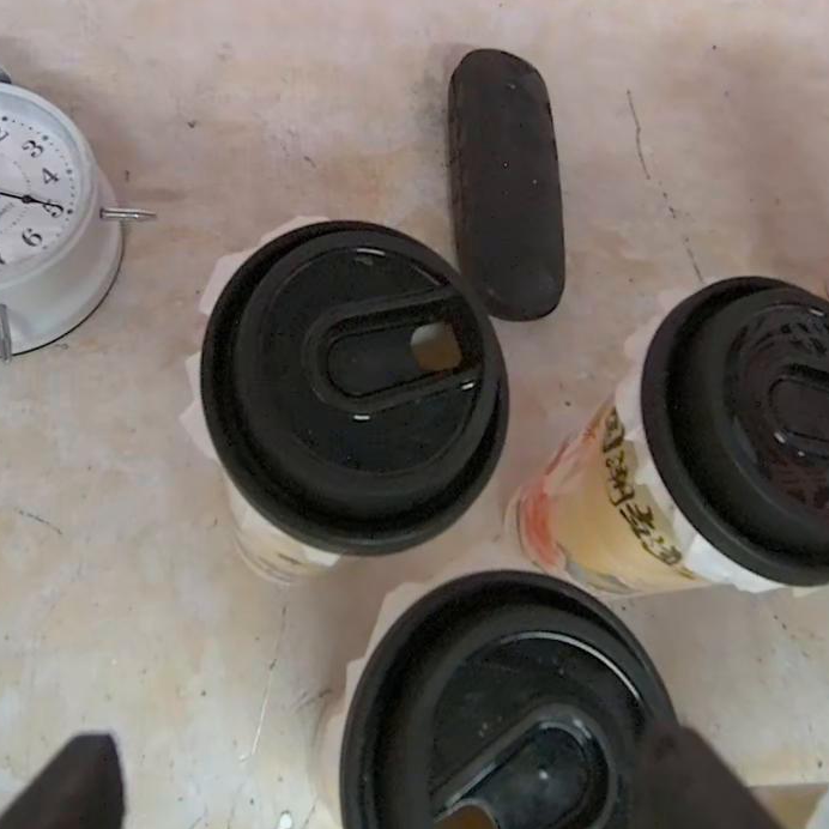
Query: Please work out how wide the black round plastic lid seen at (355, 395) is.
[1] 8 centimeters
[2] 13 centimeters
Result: 1
